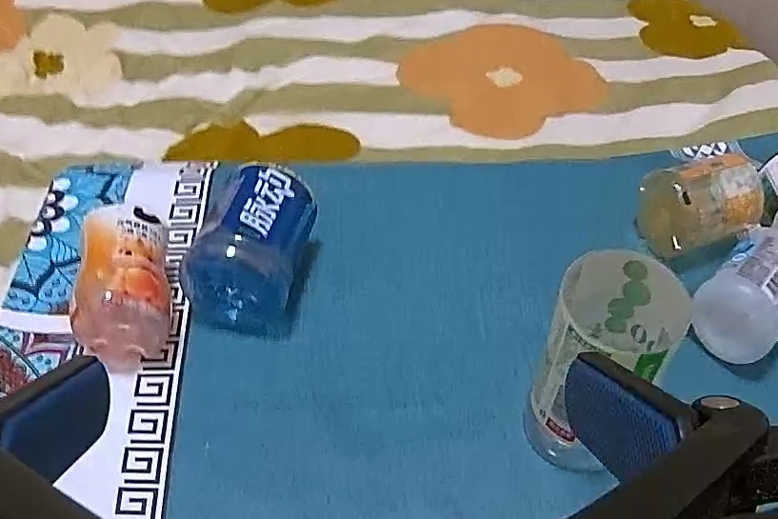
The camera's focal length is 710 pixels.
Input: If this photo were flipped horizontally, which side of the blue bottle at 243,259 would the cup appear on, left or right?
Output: left
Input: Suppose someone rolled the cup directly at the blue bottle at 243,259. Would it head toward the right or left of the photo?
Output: left
